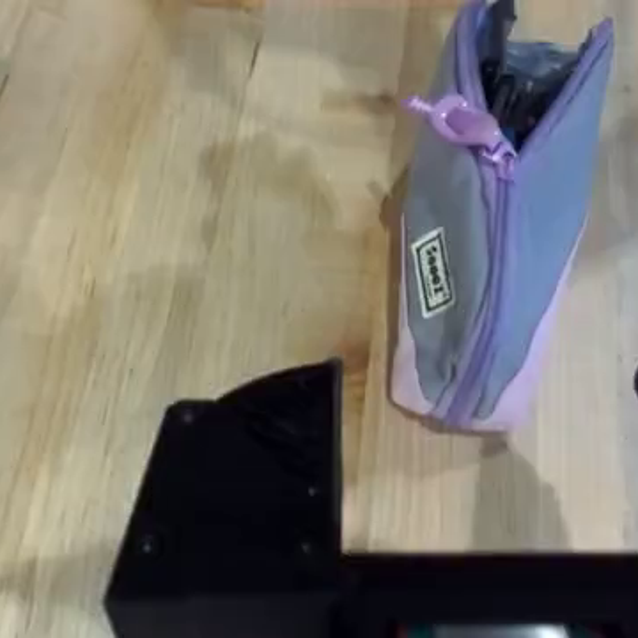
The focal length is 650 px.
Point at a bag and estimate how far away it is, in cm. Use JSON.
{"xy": [495, 211], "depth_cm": 26.8}
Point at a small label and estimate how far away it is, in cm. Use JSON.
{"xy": [431, 259], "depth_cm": 29.9}
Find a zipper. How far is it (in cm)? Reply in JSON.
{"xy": [463, 121], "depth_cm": 27.0}
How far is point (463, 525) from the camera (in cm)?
31.4
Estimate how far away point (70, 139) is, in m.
0.360
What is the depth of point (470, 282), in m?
0.277
